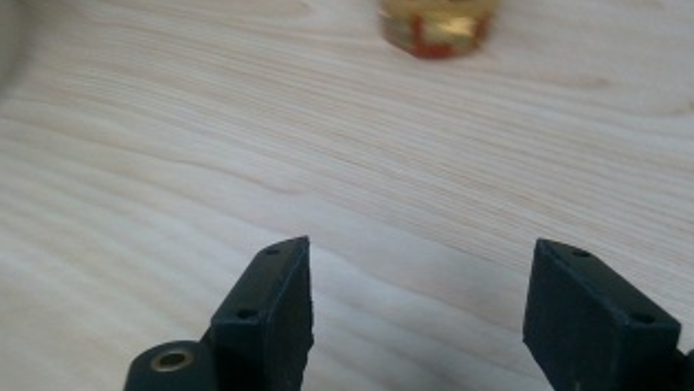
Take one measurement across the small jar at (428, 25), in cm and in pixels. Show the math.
Real size: about 4.4 cm
Edges: (383, 25), (490, 25)
Size in pixels = 490 - 383 = 107 px
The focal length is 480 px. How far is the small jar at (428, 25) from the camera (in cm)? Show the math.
Distance = focal length * real size / size in pixels = 480 * 4.4 / 107 = 19.7 cm
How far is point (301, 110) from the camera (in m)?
0.188
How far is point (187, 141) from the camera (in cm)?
18.3
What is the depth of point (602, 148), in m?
0.171
